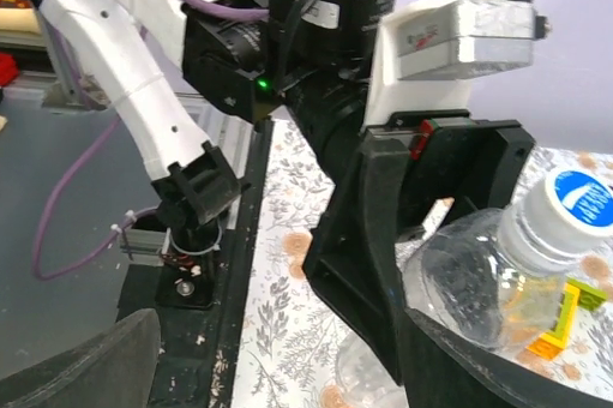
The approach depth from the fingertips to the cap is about 2.9 centimetres.
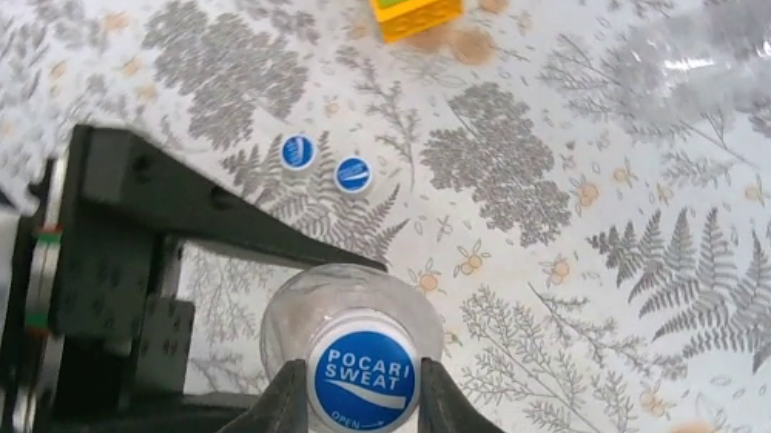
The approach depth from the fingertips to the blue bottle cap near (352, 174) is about 27.5 centimetres.
